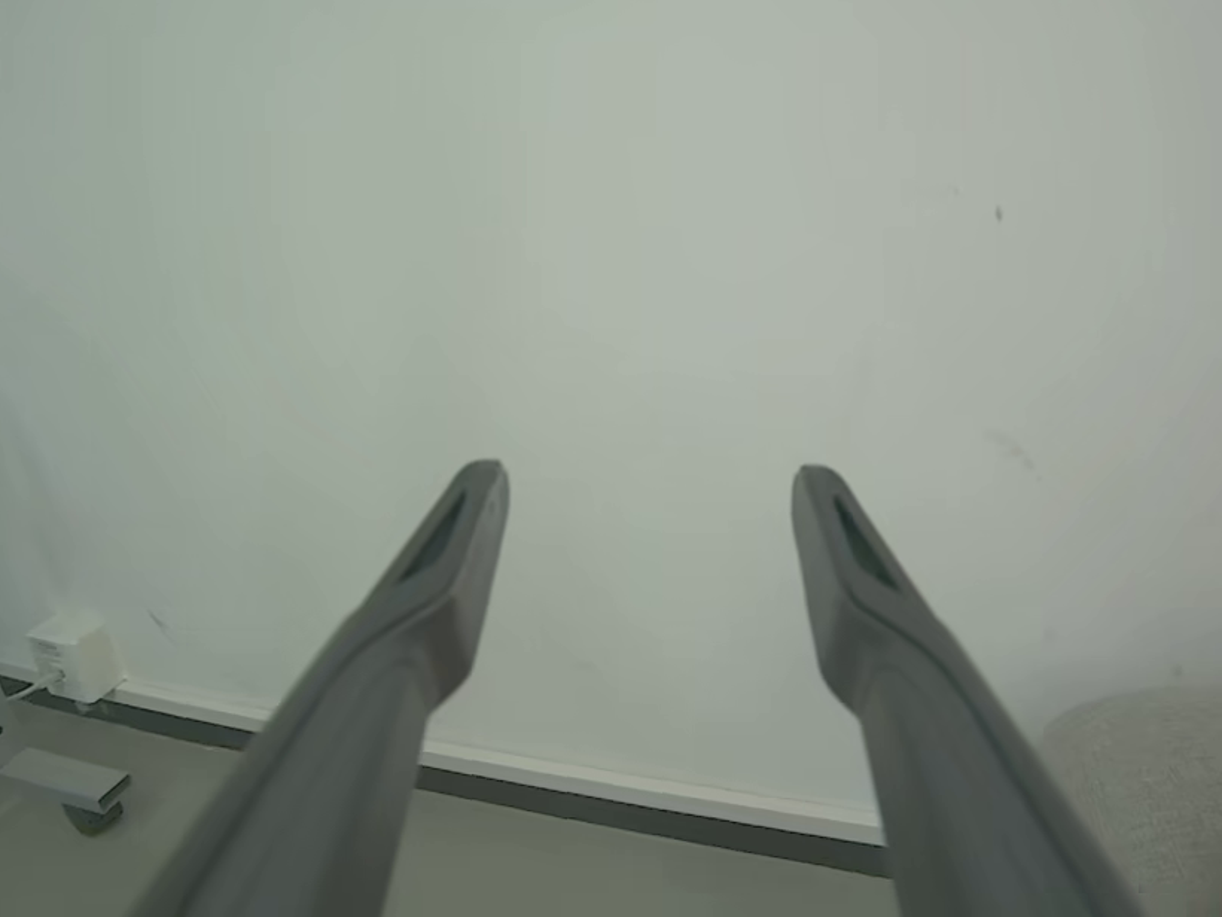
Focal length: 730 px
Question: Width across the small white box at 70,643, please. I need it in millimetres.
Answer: About 92 mm

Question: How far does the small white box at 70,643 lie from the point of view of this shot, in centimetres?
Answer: About 85.3 cm

